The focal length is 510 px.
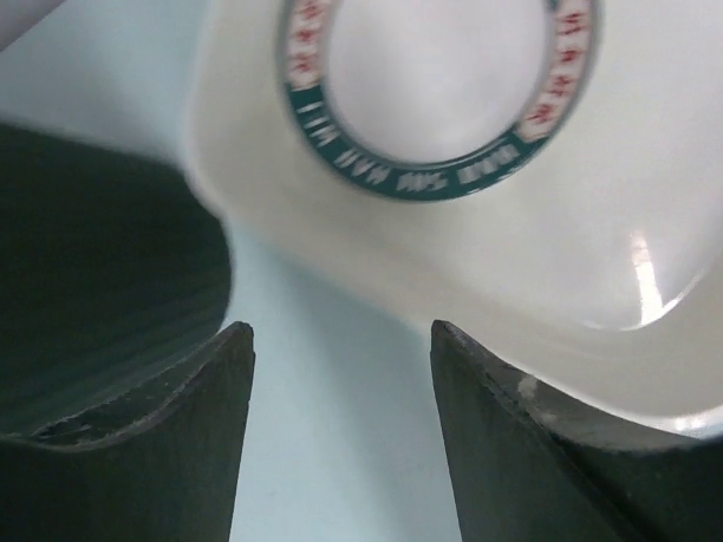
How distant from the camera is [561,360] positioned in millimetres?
304

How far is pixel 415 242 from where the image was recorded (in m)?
0.358

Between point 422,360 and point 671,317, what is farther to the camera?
point 422,360

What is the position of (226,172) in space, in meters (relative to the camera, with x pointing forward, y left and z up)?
(0.337, 0.091, 0.065)

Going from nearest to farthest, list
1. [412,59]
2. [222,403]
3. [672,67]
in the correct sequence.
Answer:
[222,403] → [672,67] → [412,59]

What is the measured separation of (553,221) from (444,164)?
0.079 meters

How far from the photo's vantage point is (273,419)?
0.408 metres

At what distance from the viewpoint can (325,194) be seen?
1.225 ft

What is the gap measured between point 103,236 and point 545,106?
271 mm

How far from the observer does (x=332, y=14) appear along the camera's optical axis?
0.352 metres

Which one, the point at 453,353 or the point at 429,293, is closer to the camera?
the point at 453,353

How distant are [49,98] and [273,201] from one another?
10.39 inches

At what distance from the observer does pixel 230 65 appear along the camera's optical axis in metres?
0.330

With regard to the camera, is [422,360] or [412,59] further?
[422,360]

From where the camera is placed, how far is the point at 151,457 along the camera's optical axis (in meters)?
0.069

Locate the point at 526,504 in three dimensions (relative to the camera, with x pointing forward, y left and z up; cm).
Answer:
(7.3, -2.4, -3.3)

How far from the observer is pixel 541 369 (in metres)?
0.289

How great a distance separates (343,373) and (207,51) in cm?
24.1

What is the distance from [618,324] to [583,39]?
174 mm

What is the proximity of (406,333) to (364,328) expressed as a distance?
3.2cm

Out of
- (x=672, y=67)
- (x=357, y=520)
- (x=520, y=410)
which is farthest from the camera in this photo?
(x=357, y=520)

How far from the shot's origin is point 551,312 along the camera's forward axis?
1.103ft

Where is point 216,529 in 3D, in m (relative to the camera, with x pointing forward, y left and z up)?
(0.103, 0.030, -0.053)
